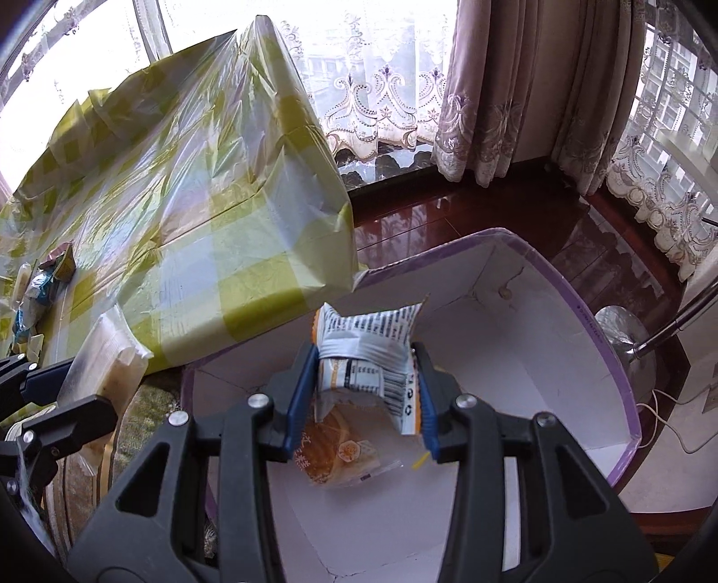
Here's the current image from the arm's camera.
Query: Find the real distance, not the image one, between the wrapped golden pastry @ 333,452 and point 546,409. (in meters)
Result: 0.230
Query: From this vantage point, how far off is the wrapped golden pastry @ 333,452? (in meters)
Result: 0.198
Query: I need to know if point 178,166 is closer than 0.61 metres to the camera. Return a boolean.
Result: true
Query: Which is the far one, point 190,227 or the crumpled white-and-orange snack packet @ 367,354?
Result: point 190,227
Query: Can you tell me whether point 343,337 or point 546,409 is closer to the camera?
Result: point 343,337
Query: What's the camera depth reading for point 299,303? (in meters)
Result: 0.175
